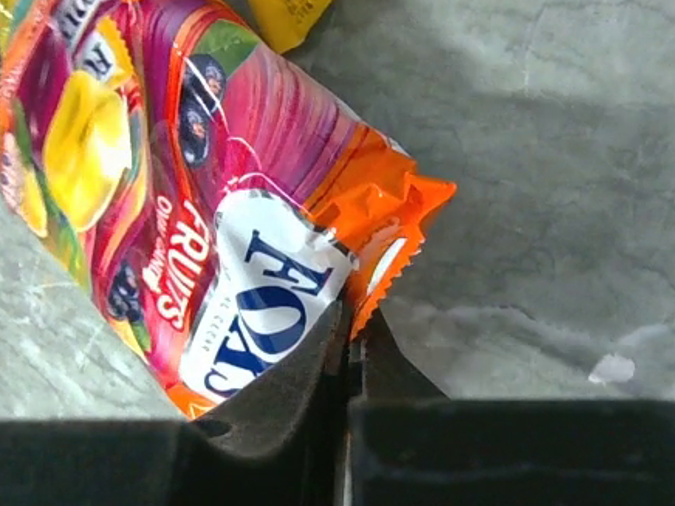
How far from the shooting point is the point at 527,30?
12.2cm

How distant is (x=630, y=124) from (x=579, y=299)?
0.041 m

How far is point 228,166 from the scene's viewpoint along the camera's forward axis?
0.447 feet

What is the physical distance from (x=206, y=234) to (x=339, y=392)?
0.238 feet

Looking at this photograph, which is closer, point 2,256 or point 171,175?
point 171,175

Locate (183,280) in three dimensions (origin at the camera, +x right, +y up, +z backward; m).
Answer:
(-0.040, -0.007, -0.164)

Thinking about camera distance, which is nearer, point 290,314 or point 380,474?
point 380,474

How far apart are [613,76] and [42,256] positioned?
0.770 ft

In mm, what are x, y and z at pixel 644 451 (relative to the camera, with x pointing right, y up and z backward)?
(16, -11, -32)

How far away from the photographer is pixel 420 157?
0.480ft

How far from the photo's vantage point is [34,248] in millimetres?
266

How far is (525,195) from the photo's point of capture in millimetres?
134

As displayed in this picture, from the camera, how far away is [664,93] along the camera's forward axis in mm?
111

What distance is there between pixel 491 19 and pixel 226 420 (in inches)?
3.79

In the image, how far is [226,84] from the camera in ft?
0.429

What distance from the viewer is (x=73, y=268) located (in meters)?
0.202

